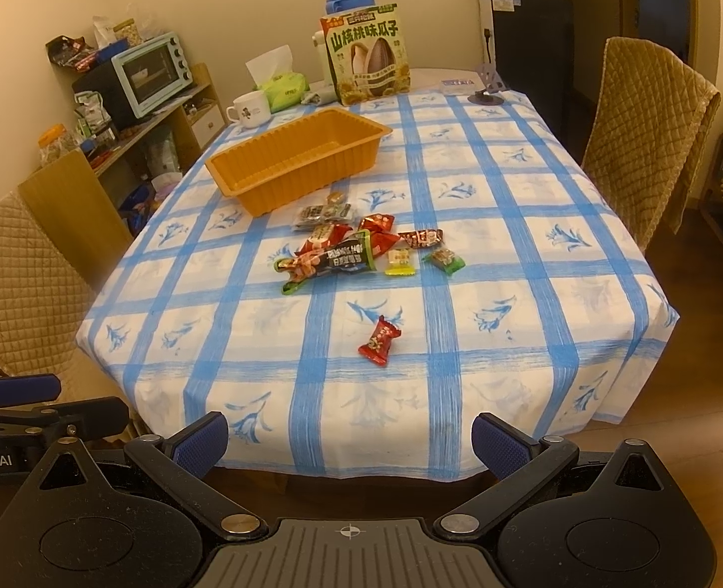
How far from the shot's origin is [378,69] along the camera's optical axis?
0.804 metres

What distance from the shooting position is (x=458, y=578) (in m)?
0.041

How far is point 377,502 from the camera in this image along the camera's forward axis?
2.914 ft

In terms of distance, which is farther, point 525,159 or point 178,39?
point 178,39

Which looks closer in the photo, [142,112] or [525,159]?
[525,159]

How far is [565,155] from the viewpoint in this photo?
557 millimetres

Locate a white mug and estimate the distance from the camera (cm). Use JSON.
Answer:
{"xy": [247, 108], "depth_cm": 82.5}

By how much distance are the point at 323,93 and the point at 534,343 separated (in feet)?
2.685

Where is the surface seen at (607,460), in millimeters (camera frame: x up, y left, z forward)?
(-39, -60, 70)

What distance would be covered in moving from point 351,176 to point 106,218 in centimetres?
87.9

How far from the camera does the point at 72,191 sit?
882mm

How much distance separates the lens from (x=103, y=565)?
0.113ft

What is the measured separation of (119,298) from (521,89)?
1.325 m

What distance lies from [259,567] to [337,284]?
1.239ft

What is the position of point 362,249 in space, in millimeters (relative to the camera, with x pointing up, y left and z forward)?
(47, -1, 399)

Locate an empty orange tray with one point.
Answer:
[231,172]

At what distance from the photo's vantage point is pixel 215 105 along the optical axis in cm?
151.0

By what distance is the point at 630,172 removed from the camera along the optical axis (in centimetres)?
81.5

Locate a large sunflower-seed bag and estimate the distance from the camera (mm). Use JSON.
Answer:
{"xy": [368, 59], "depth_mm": 778}

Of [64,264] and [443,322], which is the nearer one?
[443,322]
